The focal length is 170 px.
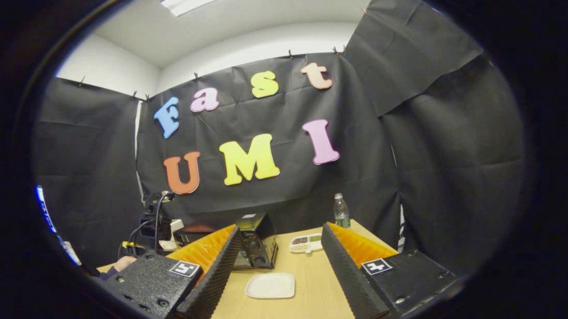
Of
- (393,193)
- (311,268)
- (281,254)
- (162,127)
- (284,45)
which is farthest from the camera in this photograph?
(284,45)

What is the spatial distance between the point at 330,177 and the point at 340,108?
1.663 feet

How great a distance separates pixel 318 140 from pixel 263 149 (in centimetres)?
33.7

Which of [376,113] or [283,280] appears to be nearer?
[283,280]

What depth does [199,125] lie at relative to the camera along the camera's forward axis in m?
1.021

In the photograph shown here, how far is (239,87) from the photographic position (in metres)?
1.059

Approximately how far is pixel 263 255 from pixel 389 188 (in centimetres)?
84.8

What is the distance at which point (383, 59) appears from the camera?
64.8cm

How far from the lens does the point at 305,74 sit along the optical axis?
1.063 m

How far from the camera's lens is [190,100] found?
1041mm

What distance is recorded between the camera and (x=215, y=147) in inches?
39.82

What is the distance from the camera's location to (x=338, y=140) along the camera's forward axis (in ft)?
3.141

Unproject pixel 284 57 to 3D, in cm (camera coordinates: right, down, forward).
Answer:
(1.4, -93.5, 109.2)

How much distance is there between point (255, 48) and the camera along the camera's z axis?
4.604 feet

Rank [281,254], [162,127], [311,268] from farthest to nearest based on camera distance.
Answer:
[162,127], [281,254], [311,268]

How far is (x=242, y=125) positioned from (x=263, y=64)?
0.604 metres

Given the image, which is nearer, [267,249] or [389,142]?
[267,249]

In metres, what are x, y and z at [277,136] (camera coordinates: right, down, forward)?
(-0.042, -0.164, 1.011)

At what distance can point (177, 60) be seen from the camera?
1522 mm

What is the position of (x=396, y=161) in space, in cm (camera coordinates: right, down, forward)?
(68.9, 1.0, 84.0)

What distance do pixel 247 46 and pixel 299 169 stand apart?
1708 millimetres

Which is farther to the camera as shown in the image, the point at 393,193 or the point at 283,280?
the point at 393,193

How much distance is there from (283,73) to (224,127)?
62.4 centimetres
